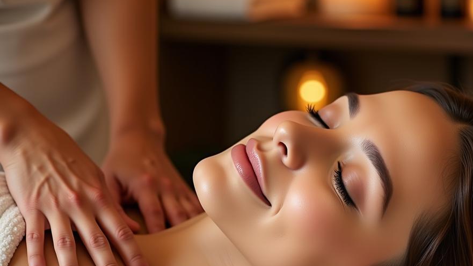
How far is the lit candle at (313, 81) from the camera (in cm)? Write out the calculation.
Opposite edges: (282, 84), (344, 84)
Physical size ≈ 24.9 cm
Size in pixels = 344 - 282 = 62 px
Focal length ≈ 790 px
Depth = focal length × physical size / size in pixels = 790 × 24.9 / 62 = 317.3 cm
